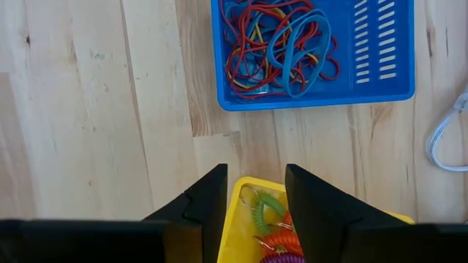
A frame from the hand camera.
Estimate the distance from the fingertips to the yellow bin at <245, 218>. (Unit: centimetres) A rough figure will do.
around 13 centimetres
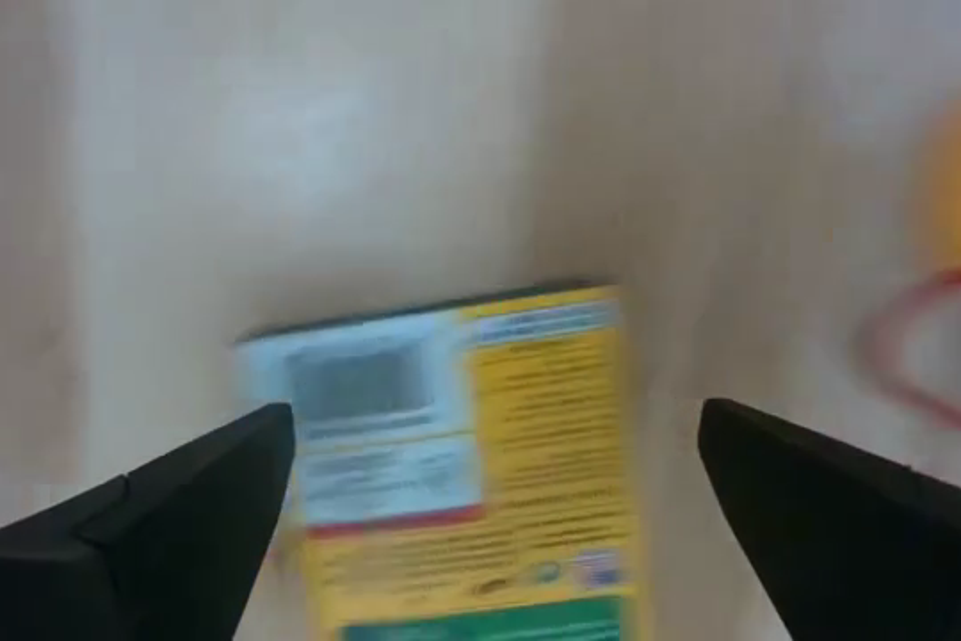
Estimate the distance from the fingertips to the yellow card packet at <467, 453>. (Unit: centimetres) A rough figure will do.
around 1 centimetre
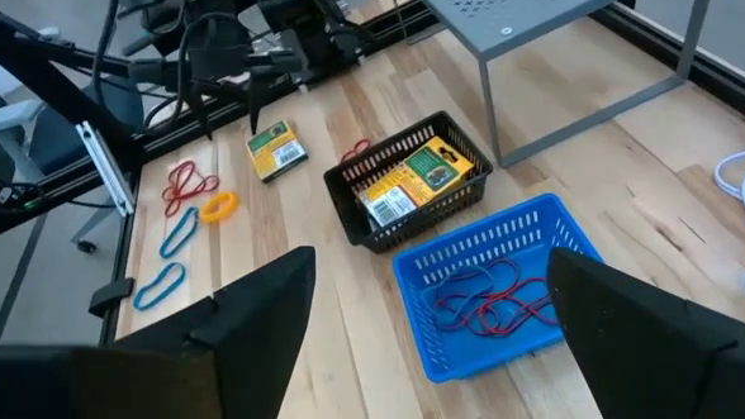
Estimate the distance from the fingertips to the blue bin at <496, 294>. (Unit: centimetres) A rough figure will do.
around 28 centimetres
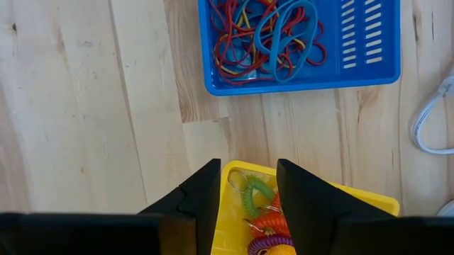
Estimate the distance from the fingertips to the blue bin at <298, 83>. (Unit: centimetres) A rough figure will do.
around 9 centimetres
